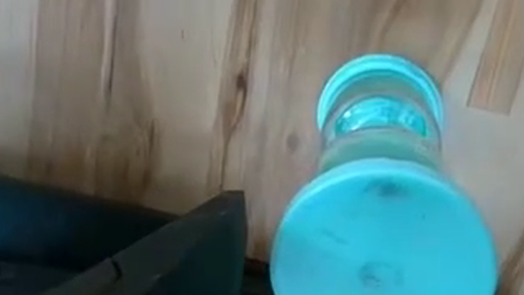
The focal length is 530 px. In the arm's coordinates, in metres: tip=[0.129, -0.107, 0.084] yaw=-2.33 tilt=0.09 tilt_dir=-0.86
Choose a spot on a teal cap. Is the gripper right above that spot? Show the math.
Teal cap: at (382, 259)
Going straight down, the gripper lands at: (388, 221)
Offset right in the image ≈ -0.003 m
Offset up in the image ≈ -0.003 m
Image right, in the arm's axes = (cos(yaw), sin(yaw)) = (cos(-2.33), sin(-2.33)) = (-0.688, -0.725)
Image up, in the arm's axes = (-sin(yaw), cos(yaw)) = (0.725, -0.688)
Move = offset right × image right + offset up × image up = -0.003 × (-0.688, -0.725) + (-0.003) × (0.725, -0.688) = (0.000, 0.004) m
New position = tip + move = (0.129, -0.107) + (0.000, 0.004) = (0.129, -0.103) m
Distance to move = √(0.000² + 0.004²) = 0.004 m
Lined up (within 0.02 m)? 0.004 < 0.02, so yes
